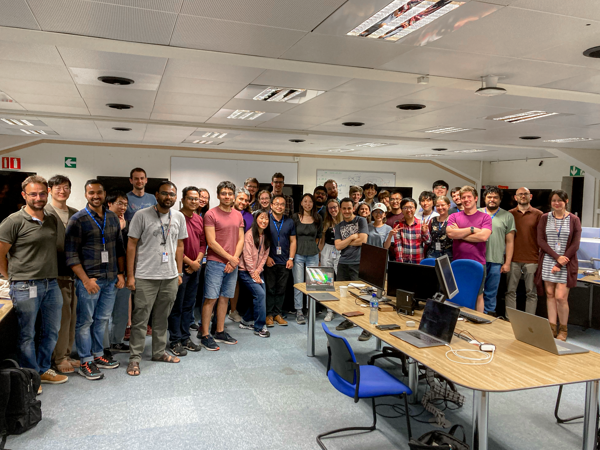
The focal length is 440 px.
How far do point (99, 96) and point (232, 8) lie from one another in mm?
3175

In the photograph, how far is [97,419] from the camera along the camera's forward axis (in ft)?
10.3

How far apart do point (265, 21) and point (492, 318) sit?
2.77 m

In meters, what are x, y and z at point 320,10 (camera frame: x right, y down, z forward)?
(0.13, -1.34, 2.74)

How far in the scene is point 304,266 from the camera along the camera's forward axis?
574 cm

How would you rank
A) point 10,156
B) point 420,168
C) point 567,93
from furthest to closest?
point 420,168, point 10,156, point 567,93

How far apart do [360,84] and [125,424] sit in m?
3.63

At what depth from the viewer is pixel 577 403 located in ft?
11.7

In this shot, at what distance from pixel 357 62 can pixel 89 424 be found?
139 inches

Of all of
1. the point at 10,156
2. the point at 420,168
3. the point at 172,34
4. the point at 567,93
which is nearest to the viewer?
the point at 172,34

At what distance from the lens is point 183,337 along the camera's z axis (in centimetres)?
467

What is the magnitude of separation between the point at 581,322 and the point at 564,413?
2933 millimetres

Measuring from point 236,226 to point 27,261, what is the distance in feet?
6.66

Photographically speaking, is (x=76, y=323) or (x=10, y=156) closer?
(x=76, y=323)

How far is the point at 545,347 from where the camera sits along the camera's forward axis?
2.71 meters

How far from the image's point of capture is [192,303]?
185 inches

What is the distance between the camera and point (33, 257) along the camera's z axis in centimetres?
341

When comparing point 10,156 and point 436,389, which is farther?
point 10,156

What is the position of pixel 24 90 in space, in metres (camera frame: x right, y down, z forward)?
(-3.12, -1.52, 4.96)

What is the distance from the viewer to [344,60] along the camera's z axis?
3.78m

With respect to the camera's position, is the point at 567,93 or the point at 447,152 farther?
the point at 447,152

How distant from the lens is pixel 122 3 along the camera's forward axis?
8.77 ft

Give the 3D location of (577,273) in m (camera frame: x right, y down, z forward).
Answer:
(3.21, 0.56, 5.09)
